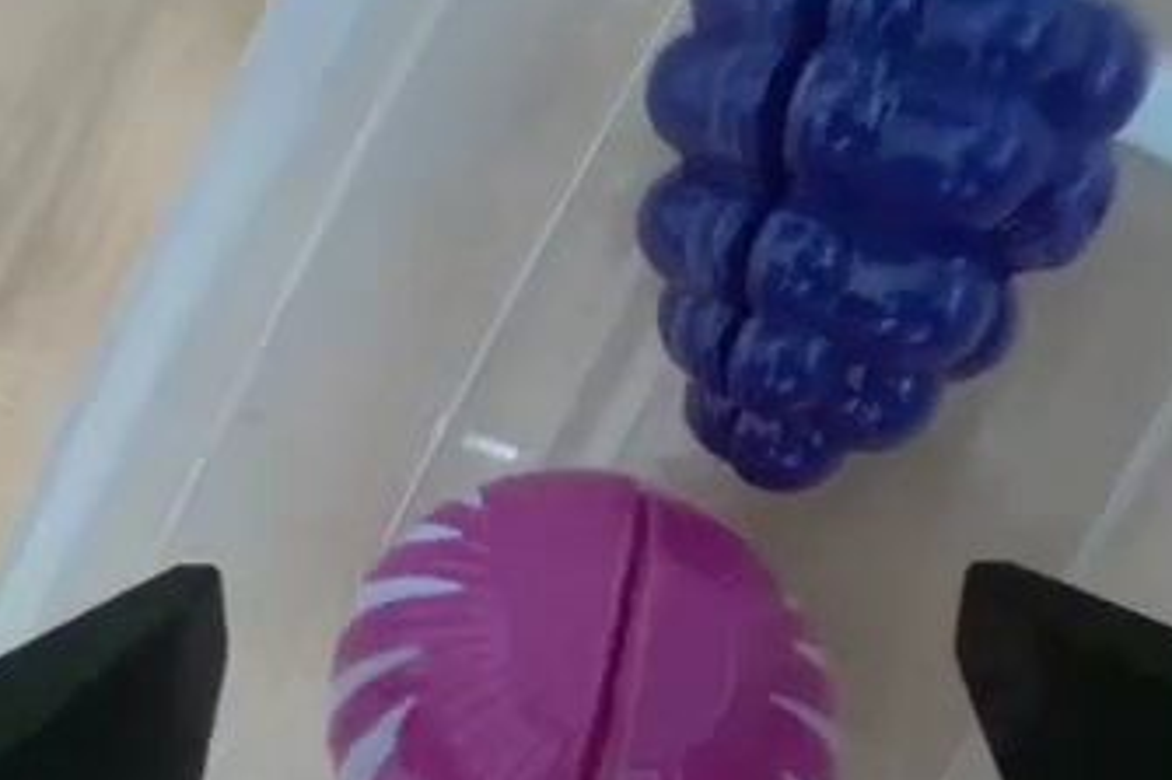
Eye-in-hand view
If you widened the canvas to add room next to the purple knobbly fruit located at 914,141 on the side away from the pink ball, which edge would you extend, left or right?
right

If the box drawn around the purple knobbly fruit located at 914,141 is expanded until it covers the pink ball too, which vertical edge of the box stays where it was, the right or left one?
right

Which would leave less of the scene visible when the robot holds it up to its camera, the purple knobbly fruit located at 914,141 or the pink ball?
the pink ball

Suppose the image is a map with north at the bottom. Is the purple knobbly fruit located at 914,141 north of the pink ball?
no

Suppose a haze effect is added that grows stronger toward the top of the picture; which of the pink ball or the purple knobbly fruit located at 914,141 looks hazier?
the purple knobbly fruit

